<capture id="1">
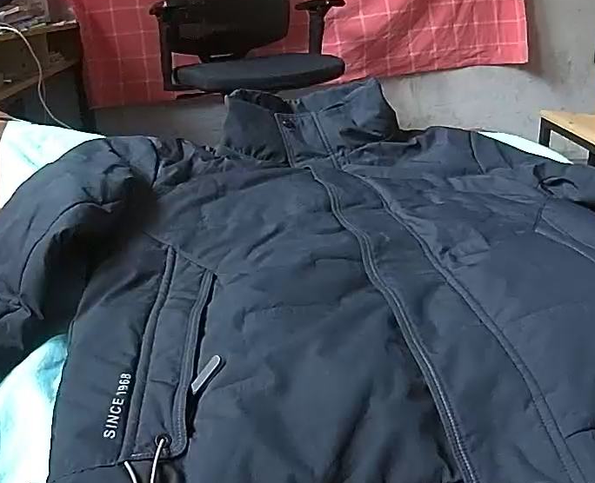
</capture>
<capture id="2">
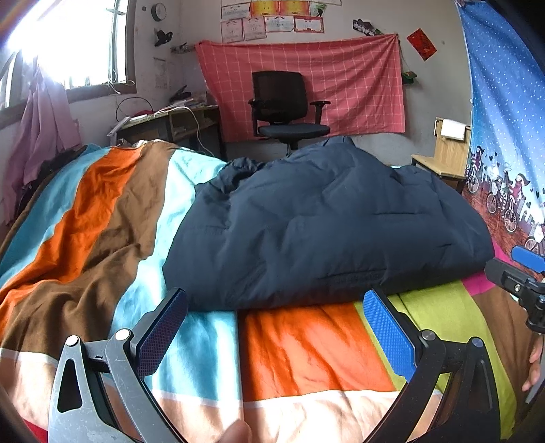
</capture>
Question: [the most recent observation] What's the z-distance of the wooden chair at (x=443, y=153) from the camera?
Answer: 105.8 centimeters

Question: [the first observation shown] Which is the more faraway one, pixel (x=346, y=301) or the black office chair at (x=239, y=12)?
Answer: the black office chair at (x=239, y=12)

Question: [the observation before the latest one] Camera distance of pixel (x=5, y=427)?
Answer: 28.4 centimeters

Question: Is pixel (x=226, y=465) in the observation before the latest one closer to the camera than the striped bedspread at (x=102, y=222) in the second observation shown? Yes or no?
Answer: yes

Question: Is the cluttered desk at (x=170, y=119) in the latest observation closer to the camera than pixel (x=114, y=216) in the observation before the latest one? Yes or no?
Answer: no

